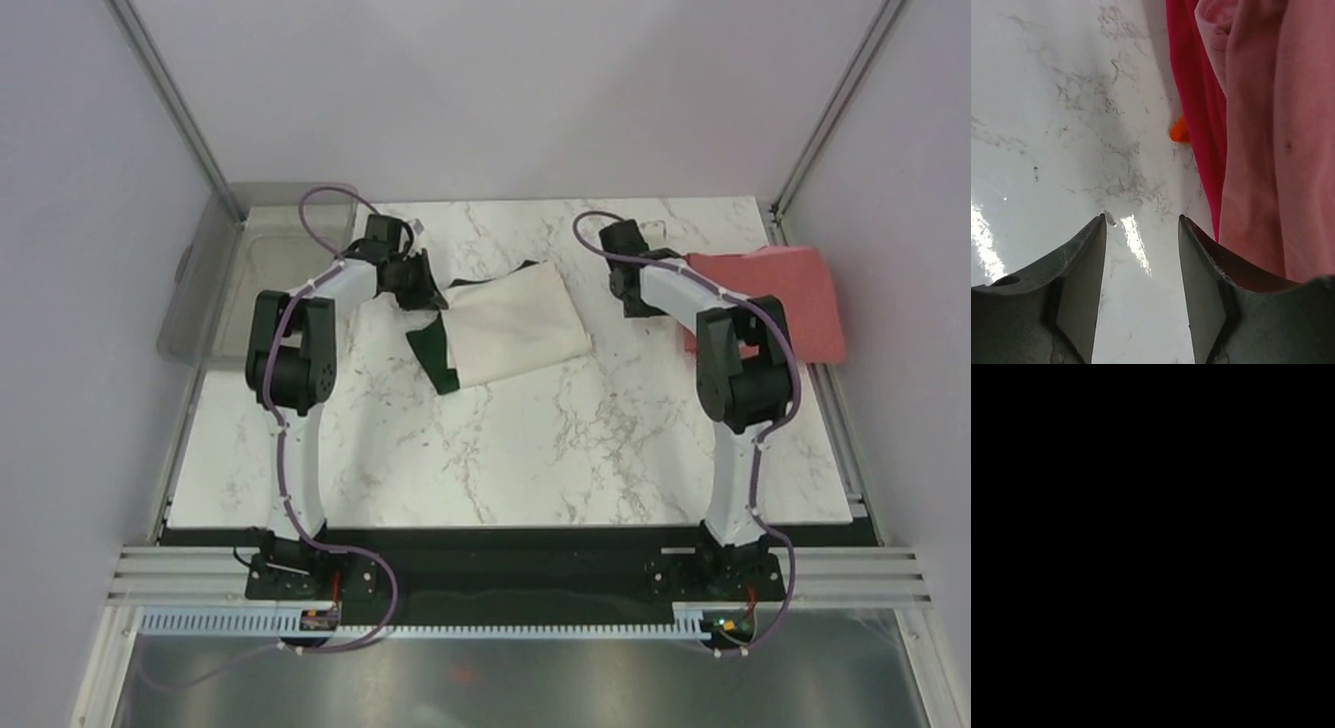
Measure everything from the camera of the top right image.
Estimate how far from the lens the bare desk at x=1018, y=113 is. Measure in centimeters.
17.2 cm

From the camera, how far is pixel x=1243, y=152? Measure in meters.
0.141 m

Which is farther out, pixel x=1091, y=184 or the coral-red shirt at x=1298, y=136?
pixel x=1091, y=184

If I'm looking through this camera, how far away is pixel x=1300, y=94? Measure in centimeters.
10.5 cm

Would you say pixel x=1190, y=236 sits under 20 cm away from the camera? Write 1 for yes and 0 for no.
1

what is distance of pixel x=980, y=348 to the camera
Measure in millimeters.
42 mm

